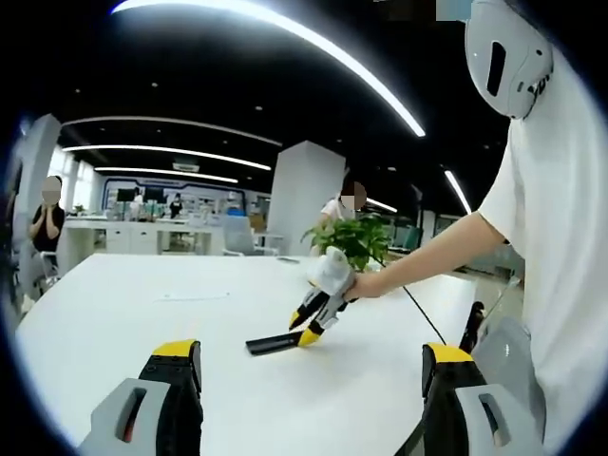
sensor-to-spot at pixel 306,210 distance (m) = 3.15
sensor-to-spot at pixel 419,109 distance (m) = 1.75
sensor-to-spot at pixel 153,173 distance (m) = 3.68
sensor-to-spot at pixel 176,321 distance (m) = 0.35
sensor-to-spot at pixel 155,331 distance (m) = 0.29
sensor-to-spot at pixel 269,241 distance (m) = 3.14
the spot at pixel 246,395 depth estimate (m) = 0.22
line length the spot at pixel 246,395 to the spot at pixel 176,321 (m) = 0.26
